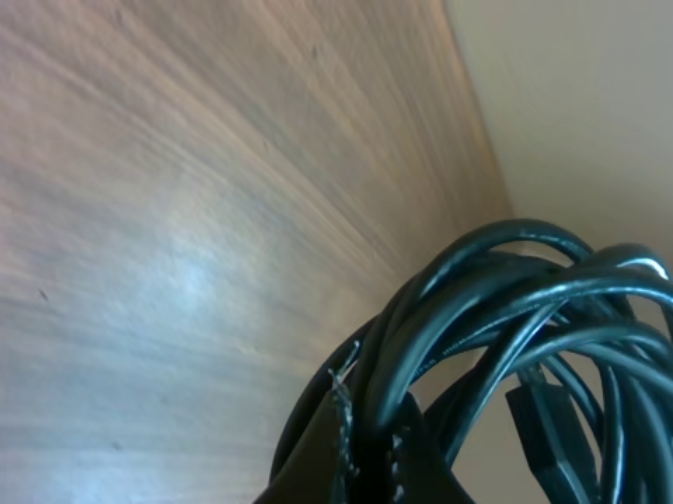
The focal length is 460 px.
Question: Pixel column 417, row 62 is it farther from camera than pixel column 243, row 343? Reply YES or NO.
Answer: YES

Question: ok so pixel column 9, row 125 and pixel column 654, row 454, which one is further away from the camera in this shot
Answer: Pixel column 9, row 125 sits farther back.

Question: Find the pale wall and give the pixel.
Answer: column 651, row 114

